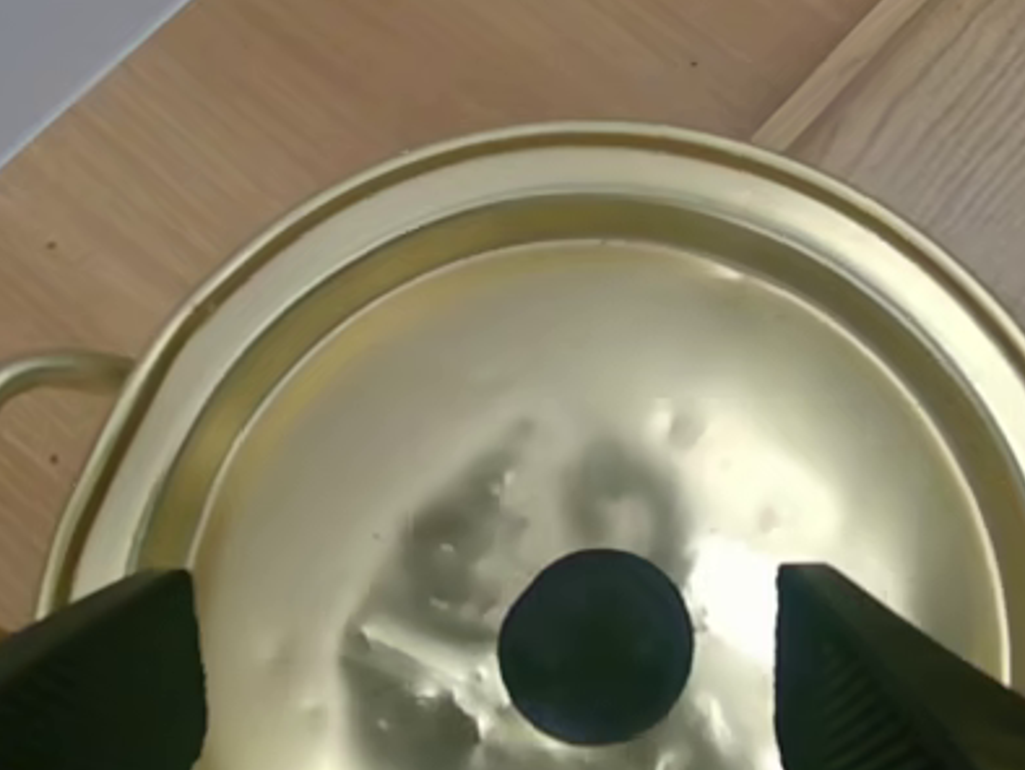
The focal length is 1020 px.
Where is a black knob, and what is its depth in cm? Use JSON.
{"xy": [599, 643], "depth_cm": 14.7}
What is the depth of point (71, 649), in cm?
8.7
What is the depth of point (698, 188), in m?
0.170
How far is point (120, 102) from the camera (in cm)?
26.6
